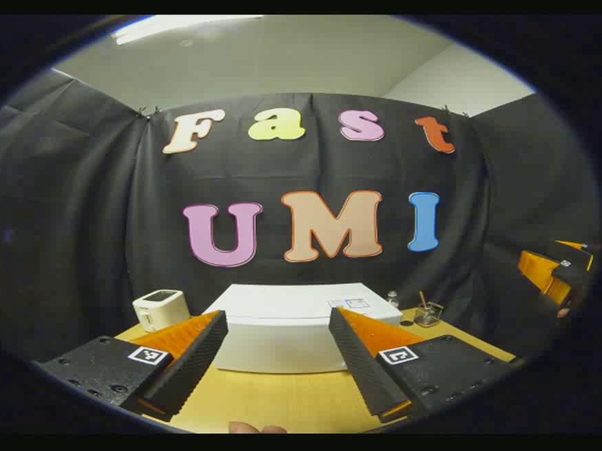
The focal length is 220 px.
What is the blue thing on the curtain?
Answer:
It is a large cut-out letter I.
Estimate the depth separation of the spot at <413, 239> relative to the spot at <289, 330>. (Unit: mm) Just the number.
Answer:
414
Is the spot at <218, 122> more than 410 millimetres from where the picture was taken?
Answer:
Yes
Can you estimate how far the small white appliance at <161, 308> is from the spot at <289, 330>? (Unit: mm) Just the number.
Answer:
463
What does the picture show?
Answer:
A gripper's two jaws point towards a white box on a wooden table, with colourful letters on a black curtain behind it.
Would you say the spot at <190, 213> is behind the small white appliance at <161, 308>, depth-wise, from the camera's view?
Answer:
Yes
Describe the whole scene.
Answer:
A fisheye view shows a light wooden table with a large white box, a small white appliance-like object and a few small items on it. Black curtains hang behind, decorated with colourful letters spelling "Fast UMI". Black and orange gripper jaws with square markers reach in from both sides, and another black and orange device is at the far right.
